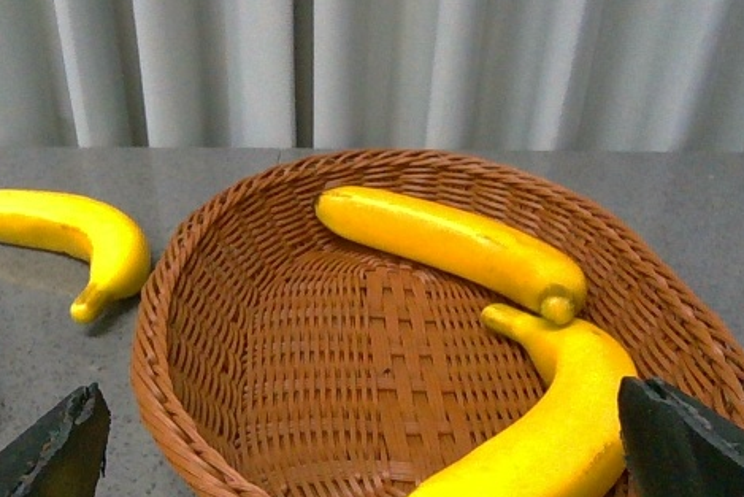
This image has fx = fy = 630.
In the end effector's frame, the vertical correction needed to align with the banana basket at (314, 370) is 14.6 cm down.
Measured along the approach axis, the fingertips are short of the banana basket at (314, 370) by 18.1 cm.
